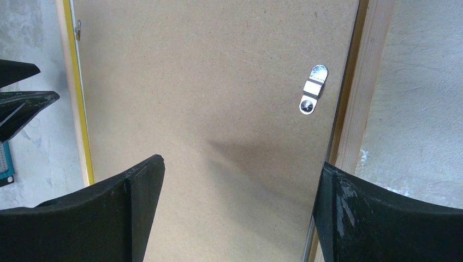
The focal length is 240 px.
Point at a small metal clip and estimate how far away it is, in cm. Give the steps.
Position in the image: (315, 81)
Edge pixels: (303, 113), (321, 65)
Span in the image = √((321 − 303)² + (113 − 65)²) = 51 px
Actual span ≈ 4.2 cm
Depth = focal length × actual span / span in the image = 240 × 4.2 / 51 = 19.8 cm
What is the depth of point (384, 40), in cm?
16.8
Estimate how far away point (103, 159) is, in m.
0.330
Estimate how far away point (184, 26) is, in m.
0.228
